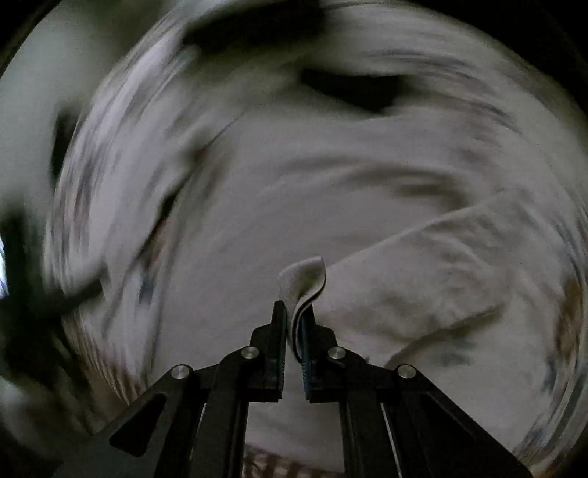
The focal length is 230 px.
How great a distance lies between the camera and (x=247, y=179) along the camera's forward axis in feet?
0.419

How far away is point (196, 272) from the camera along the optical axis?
0.126 metres

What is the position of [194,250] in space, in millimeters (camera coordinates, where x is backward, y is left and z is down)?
(-128, 60, 1)

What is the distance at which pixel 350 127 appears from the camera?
11.8 cm

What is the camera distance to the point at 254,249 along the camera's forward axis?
4.80 inches

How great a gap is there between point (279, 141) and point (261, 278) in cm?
8.0

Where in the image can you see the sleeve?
(415,291)

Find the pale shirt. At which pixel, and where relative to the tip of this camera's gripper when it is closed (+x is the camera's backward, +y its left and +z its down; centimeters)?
(294, 191), offset (0.8, 0.1, -6.8)

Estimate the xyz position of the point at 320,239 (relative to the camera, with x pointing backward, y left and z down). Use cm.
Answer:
(-11.5, -1.3, -0.5)

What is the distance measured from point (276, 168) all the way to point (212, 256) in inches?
2.43

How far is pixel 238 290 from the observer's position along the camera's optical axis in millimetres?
119

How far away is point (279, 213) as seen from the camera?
0.122m

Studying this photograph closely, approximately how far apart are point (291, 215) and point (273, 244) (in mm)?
18

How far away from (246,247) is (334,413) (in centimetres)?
10.4

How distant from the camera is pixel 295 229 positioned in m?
0.119

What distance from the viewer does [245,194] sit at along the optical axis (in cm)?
12.7
